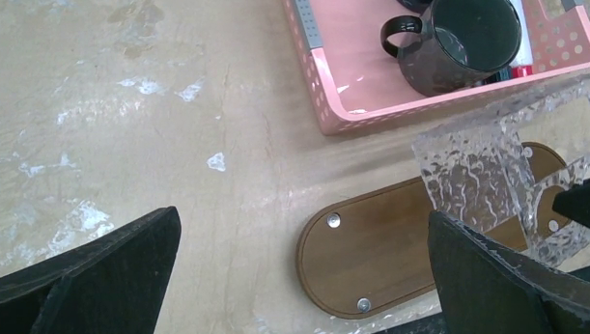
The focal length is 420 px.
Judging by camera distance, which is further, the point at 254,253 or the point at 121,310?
the point at 254,253

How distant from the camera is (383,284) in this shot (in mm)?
365

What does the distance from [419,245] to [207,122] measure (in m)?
0.225

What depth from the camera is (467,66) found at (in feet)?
1.180

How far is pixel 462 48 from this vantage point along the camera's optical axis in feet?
1.193

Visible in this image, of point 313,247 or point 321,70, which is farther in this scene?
point 313,247

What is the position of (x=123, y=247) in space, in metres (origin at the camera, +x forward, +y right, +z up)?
(0.109, -0.043, -0.020)

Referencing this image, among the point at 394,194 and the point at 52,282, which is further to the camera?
the point at 394,194

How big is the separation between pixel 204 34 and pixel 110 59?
0.087 meters

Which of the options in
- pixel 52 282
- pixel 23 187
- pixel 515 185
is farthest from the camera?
pixel 23 187

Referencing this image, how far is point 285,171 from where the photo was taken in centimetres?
39.3

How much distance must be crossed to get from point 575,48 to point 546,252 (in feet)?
0.916

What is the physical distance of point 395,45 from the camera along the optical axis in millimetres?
404

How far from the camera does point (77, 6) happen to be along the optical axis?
15.09 inches

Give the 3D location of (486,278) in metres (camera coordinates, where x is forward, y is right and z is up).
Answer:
(0.094, 0.044, -0.026)

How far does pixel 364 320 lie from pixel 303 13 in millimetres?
275

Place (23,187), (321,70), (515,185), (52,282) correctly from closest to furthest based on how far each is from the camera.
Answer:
1. (52,282)
2. (515,185)
3. (321,70)
4. (23,187)

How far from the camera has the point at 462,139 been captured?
0.239 metres

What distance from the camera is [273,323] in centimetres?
36.9

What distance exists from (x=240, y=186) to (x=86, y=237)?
0.430ft

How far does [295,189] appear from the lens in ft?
1.287

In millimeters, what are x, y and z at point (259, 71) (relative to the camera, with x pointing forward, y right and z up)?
(406, -34, 93)

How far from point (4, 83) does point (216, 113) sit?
17.5 cm
